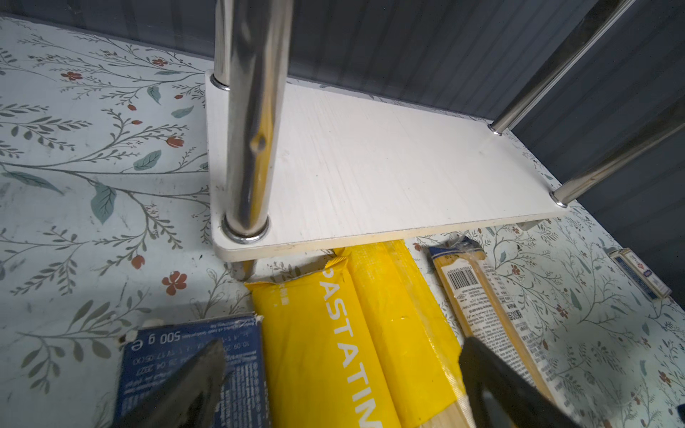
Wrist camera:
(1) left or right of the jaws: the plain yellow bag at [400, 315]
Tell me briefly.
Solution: Right, I think.
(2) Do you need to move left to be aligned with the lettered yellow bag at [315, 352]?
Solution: Yes.
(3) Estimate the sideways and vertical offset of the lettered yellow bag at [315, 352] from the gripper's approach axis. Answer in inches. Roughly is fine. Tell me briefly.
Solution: It's 1 in left and 3 in down.
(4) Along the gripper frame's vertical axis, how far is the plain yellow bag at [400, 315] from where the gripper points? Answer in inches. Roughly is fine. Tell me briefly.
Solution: Go 3 in down.
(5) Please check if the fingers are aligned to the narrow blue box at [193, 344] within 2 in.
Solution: No.
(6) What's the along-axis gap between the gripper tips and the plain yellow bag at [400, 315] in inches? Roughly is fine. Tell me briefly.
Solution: 3 in ahead.
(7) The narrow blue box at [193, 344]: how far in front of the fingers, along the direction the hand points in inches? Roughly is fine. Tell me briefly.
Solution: Around 1 in forward.
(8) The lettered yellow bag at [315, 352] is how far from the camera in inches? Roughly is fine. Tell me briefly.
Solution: I'd estimate 7 in.
